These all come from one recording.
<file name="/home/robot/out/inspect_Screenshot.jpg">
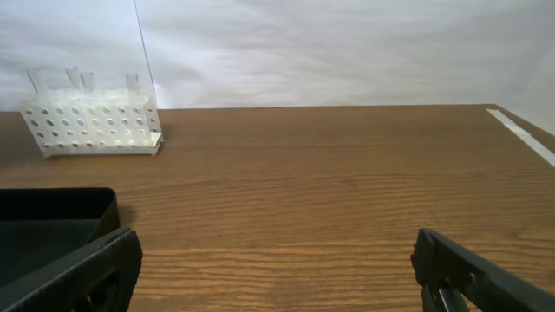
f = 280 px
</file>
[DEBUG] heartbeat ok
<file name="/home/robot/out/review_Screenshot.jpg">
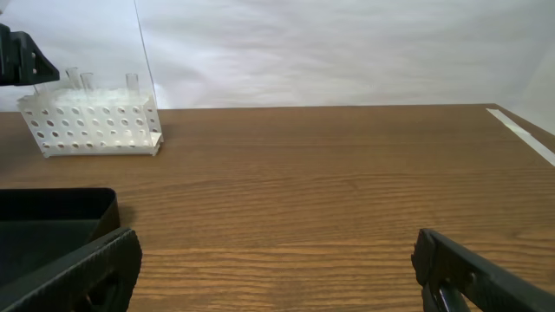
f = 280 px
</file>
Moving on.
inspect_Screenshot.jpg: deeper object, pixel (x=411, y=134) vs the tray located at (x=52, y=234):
pixel (x=411, y=134)
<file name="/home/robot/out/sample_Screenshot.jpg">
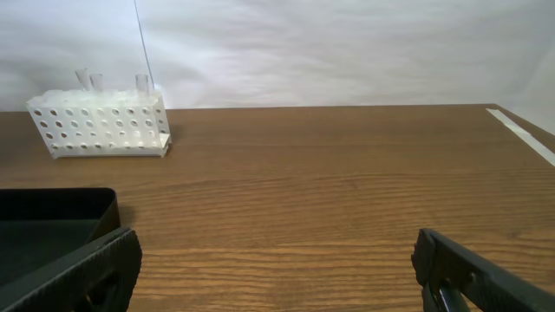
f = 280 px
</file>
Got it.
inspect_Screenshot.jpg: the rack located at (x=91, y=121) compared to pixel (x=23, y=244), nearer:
pixel (x=23, y=244)
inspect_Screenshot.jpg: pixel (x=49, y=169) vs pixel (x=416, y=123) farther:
pixel (x=416, y=123)
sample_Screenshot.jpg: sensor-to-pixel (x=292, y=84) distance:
60.6 cm
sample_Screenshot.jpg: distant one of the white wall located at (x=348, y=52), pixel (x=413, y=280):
the white wall located at (x=348, y=52)
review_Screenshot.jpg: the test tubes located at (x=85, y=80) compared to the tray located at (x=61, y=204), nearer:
the tray
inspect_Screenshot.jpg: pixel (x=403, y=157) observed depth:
46.1 cm
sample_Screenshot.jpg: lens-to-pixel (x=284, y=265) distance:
28.8 cm
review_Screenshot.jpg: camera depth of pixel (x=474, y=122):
57.0 cm
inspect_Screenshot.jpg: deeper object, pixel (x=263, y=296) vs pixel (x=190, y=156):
pixel (x=190, y=156)
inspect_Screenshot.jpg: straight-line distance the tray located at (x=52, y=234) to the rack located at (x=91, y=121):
18.1 cm
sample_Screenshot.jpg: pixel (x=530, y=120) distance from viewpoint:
62.8 cm
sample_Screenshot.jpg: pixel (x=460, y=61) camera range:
59.5 cm
